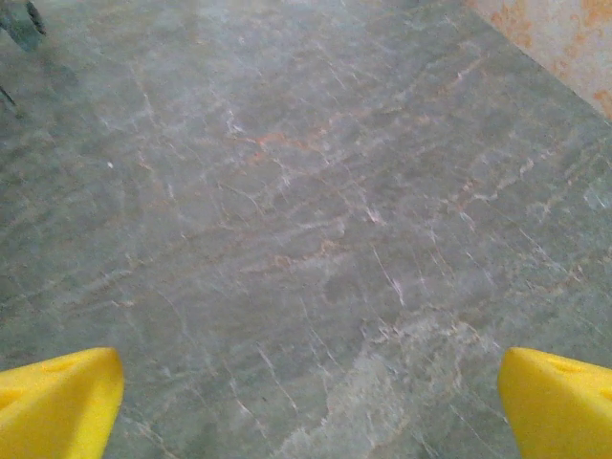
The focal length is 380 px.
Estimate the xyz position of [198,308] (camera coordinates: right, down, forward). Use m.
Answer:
(-0.047, 0.035, 0.157)

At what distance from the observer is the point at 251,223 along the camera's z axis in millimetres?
184

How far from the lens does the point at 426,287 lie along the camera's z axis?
0.162m

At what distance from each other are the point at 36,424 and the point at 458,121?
0.777ft

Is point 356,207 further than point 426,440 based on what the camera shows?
Yes

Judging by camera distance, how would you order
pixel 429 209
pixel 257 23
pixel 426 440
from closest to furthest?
pixel 426 440
pixel 429 209
pixel 257 23

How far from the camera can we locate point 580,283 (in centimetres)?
16.2

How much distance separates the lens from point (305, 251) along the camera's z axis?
0.570ft

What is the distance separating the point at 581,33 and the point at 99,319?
1.266 feet

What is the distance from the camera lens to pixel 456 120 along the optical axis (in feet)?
0.753

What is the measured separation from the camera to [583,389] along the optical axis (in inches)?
2.73

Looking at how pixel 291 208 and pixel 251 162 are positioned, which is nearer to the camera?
pixel 291 208

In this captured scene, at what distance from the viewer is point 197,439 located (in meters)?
0.128

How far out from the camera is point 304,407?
0.134 meters

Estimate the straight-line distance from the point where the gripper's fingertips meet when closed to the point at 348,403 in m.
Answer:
0.052

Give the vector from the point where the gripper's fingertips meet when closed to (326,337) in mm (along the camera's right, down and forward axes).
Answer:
(6, 9, 56)

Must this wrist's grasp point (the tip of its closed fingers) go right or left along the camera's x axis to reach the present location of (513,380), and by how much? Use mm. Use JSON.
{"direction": "right", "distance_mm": 48}

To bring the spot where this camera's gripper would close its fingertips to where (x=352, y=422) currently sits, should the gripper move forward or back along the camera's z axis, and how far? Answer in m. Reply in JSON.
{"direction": "forward", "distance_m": 0.038}

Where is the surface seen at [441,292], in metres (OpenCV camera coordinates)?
(0.057, 0.028, 0.161)

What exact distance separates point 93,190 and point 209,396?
5.07 inches

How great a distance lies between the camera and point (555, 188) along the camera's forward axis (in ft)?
0.641

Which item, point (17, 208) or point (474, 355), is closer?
point (474, 355)

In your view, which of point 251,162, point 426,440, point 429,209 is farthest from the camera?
point 251,162

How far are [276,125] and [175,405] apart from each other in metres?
0.160

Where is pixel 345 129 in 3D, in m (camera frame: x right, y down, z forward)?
(0.022, -0.058, 0.225)

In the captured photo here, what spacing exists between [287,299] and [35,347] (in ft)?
0.334

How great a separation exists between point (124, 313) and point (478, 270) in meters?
0.155
